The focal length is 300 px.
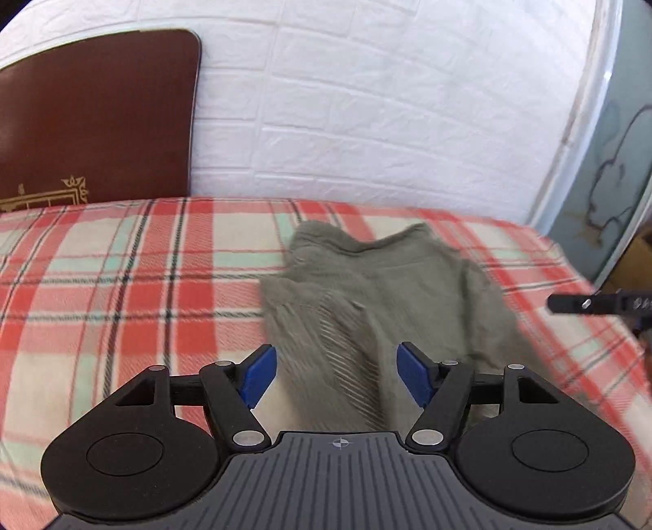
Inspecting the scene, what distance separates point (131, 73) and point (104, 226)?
205 millimetres

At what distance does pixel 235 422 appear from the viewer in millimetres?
66

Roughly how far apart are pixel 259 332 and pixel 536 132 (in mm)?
703

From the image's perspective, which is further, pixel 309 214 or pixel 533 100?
pixel 533 100

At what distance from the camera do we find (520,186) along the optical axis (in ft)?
2.04

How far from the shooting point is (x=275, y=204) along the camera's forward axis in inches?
16.23

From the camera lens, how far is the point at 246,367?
0.347 feet

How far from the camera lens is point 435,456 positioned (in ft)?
0.17

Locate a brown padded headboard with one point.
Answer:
[94, 114]

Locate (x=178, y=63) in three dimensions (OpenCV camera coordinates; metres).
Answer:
(-0.203, -0.272, 0.278)

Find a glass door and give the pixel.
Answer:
[611,183]

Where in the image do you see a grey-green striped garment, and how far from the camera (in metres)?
[387, 285], 0.306 metres

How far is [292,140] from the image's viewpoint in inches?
16.53

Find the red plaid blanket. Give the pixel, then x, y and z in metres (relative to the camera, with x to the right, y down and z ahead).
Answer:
[122,285], at (-0.208, 0.008, 0.241)

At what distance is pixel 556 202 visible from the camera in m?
0.66

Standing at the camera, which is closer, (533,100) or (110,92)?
(110,92)

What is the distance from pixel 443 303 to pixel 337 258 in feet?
0.39

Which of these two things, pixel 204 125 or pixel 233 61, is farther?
pixel 204 125

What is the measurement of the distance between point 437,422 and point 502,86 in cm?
62.3

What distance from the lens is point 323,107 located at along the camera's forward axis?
0.40 metres

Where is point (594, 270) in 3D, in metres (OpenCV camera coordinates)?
(1.223, -0.029, 1.070)

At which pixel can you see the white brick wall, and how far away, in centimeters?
(366, 102), 41.2 centimeters
